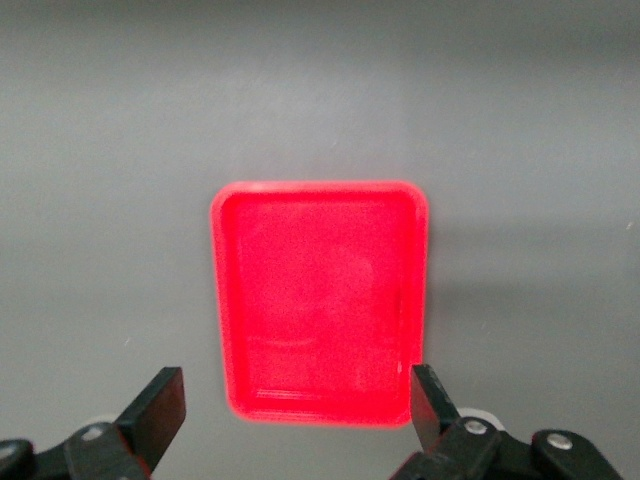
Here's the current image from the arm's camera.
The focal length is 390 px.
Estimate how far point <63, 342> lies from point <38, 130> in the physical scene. 0.310 m
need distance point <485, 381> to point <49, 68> 0.703 m
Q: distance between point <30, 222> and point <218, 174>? 0.287 m
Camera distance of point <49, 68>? 0.485 m
